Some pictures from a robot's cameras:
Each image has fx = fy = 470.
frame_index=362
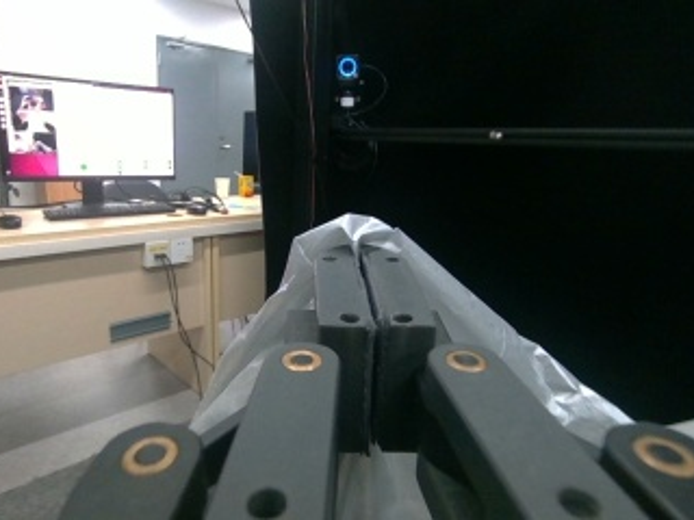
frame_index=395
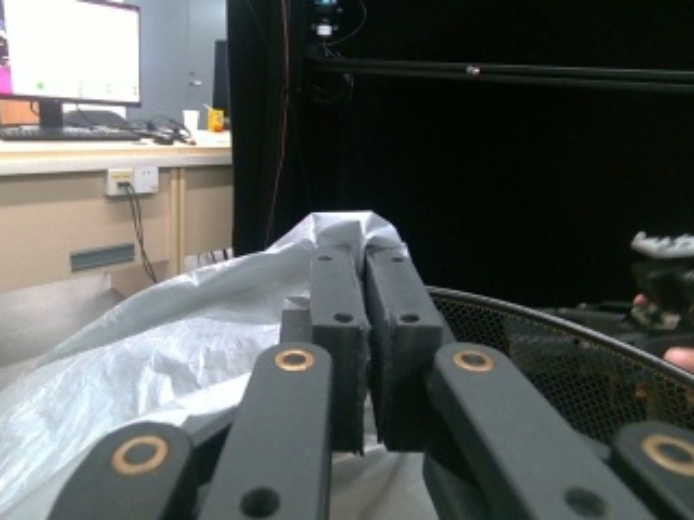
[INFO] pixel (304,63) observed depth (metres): 1.5
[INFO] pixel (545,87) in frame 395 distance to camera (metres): 1.1
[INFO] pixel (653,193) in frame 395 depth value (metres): 1.0
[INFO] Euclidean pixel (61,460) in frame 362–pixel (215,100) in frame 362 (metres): 4.1
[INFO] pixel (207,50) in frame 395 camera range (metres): 4.7
